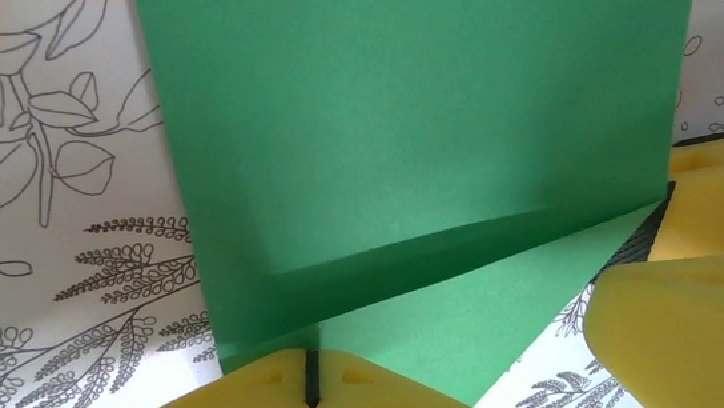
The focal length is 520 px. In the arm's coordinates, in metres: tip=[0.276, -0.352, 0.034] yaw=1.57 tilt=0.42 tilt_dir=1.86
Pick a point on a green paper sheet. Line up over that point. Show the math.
Green paper sheet: pixel (418, 60)
Spot straight below the gripper: (290, 341)
Gap right in the image ≈ 0.025 m
Gap up in the image ≈ 0.053 m
Image right, in the arm's axes = (cos(yaw), sin(yaw)) = (cos(1.57), sin(1.57)) = (0.001, 1.000)
Image up, in the arm's axes = (-sin(yaw), cos(yaw)) = (-1.000, 0.001)
Move = gap right × image right + gap up × image up = 0.025 × (0.001, 1.000) + 0.053 × (-1.000, 0.001) = (-0.053, 0.025) m
Goal = tip + move = (0.276, -0.352) + (-0.053, 0.025) = (0.223, -0.327) m
Distance to move = √((-0.053)² + 0.025²) = 0.059 m
Lined up to begin with (within 0.02 m)? 0.059 ≥ 0.02, so no
